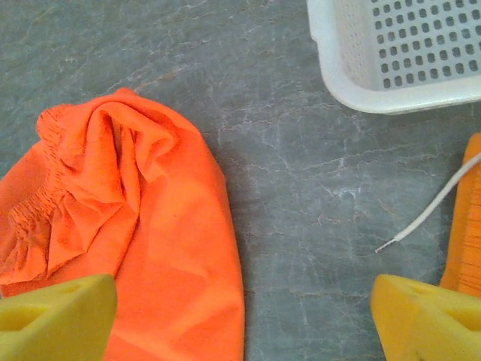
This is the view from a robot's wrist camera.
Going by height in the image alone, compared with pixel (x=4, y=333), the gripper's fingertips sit higher.
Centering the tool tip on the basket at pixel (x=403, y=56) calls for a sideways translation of 15 cm to the right.
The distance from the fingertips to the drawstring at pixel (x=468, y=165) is 21 cm.
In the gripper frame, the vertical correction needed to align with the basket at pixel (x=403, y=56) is 6 cm up.
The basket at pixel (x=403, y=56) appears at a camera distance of 27 cm.
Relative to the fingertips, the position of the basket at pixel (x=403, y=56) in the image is higher.
